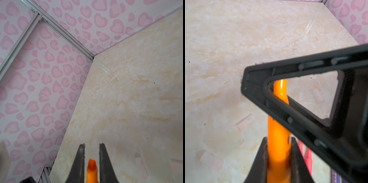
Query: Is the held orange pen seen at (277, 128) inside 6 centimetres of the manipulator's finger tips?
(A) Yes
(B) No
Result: A
